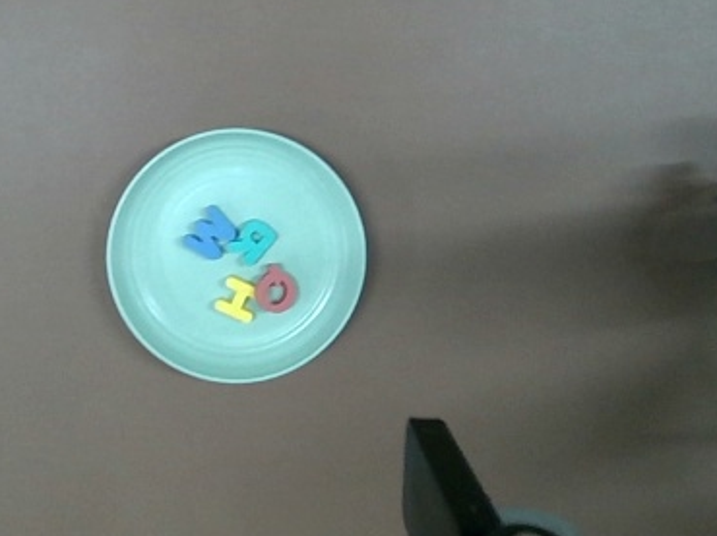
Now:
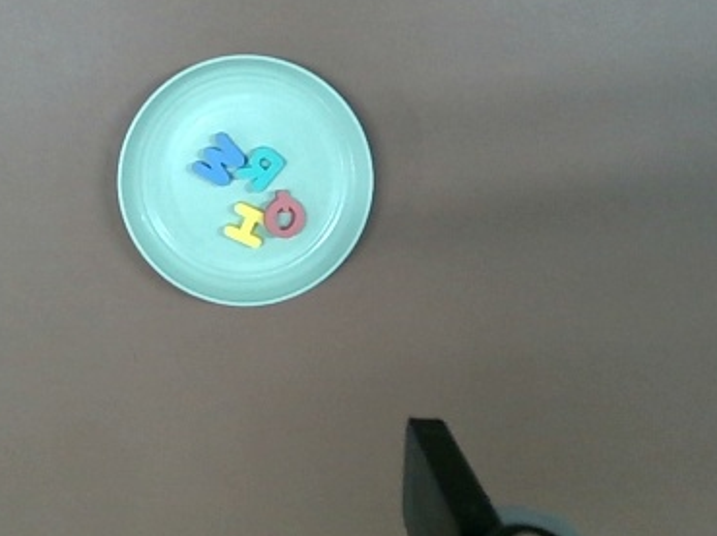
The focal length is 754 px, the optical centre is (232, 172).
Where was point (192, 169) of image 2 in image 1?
[183, 242]
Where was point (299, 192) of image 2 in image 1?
[291, 266]
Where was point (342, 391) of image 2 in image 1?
[335, 471]
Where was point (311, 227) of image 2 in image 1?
[303, 301]
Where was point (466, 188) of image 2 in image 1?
[459, 262]
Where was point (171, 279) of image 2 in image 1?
[160, 355]
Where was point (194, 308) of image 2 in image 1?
[184, 385]
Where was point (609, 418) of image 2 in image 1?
[611, 499]
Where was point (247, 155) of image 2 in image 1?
[238, 228]
